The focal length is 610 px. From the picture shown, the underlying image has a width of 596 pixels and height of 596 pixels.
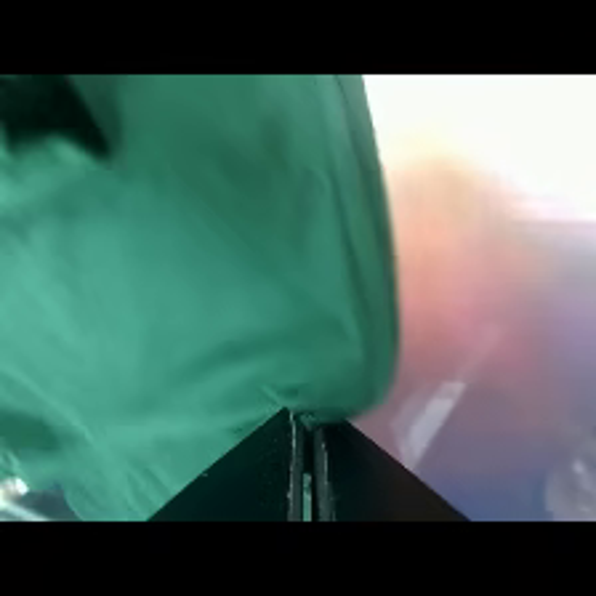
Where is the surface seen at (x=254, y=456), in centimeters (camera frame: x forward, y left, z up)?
(12.6, 0.1, -2.6)

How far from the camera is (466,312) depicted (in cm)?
15.0

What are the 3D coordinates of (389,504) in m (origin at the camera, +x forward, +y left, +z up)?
(0.105, -0.022, -0.030)

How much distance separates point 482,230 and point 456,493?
9.0 centimetres

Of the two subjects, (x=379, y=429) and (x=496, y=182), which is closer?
(x=496, y=182)

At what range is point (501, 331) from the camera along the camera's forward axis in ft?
0.485

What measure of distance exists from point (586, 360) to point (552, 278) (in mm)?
22

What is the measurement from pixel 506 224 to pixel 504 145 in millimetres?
18

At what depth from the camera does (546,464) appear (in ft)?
0.536

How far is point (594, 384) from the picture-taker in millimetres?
143

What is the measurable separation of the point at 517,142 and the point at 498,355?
0.054m

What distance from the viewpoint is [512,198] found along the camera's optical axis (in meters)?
0.128

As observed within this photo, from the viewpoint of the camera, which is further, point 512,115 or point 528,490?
point 528,490

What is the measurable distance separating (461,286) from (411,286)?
0.013 meters

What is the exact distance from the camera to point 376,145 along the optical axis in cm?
13.9

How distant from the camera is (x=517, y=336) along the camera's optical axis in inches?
5.76

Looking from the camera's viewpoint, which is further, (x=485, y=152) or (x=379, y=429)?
(x=379, y=429)

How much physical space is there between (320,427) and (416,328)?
0.038 meters

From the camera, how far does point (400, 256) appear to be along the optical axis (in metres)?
0.152

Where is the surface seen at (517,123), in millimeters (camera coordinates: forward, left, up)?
(120, -51, 41)

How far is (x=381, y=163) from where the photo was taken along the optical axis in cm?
14.0
